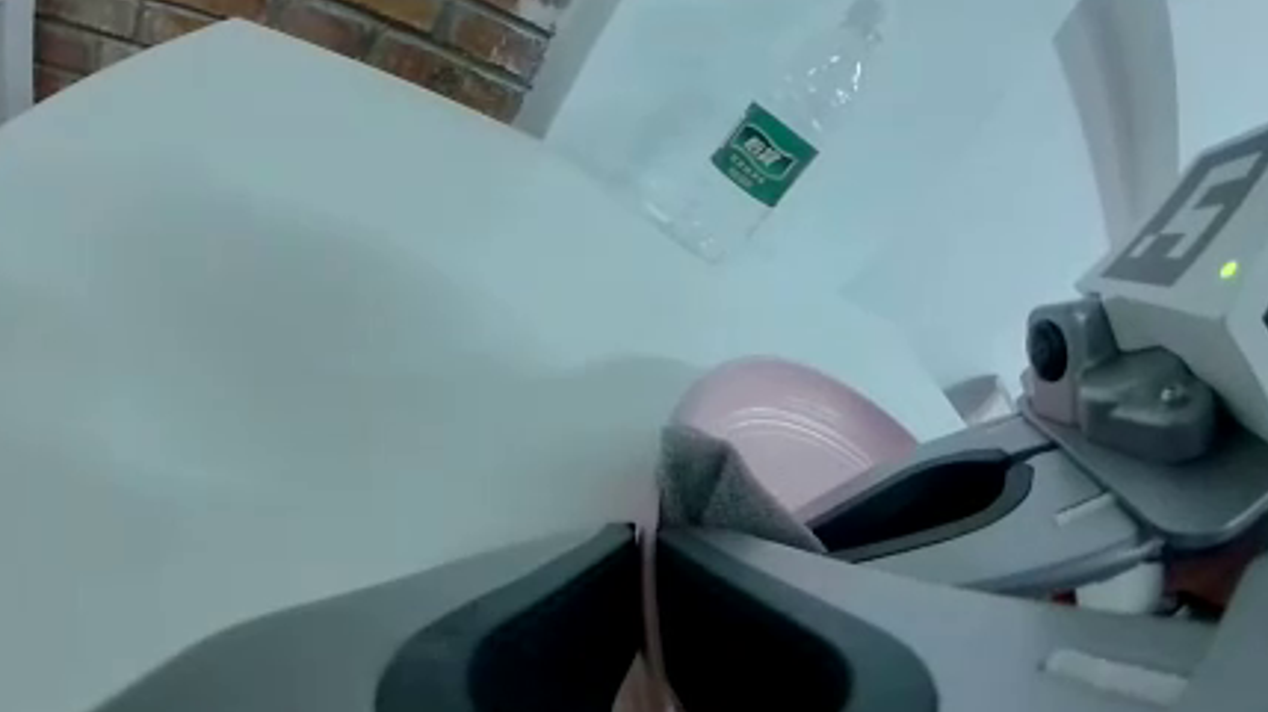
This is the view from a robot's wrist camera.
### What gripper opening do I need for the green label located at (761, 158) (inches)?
My estimate is 2.3in.

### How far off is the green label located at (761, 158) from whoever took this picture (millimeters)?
304mm.

